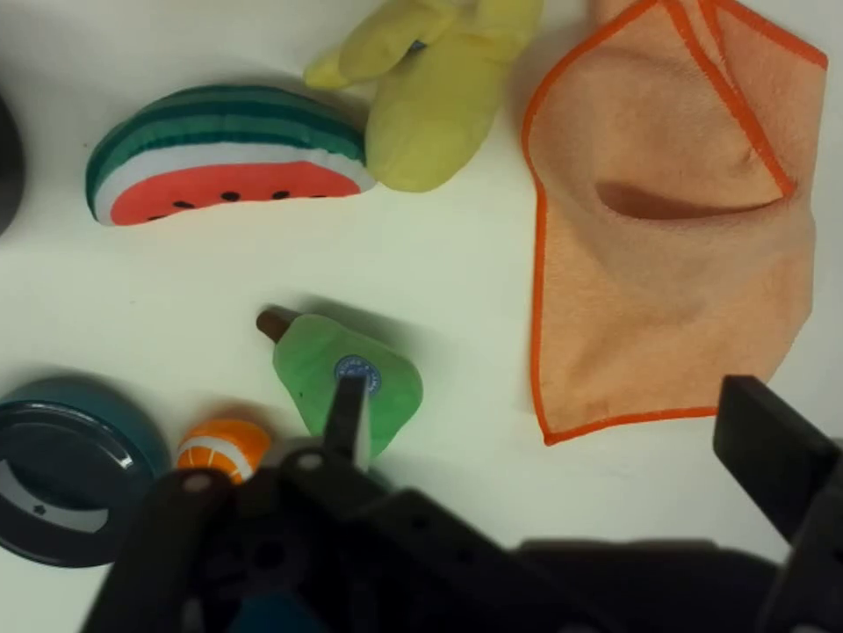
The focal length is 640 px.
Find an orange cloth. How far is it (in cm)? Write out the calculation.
Position in the image: (665, 290)
Opposite edges: (536, 222), (814, 222)
Apparent size = 814 − 536 = 278 px
Physical size ≈ 12.9 cm
Distance = focal length × physical size ÷ apparent size = 640 × 12.9 ÷ 278 = 29.7 cm
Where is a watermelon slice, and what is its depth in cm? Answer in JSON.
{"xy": [226, 163], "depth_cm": 27.2}
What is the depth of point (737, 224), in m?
0.291
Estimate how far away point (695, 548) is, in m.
0.097
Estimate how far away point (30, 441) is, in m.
0.341
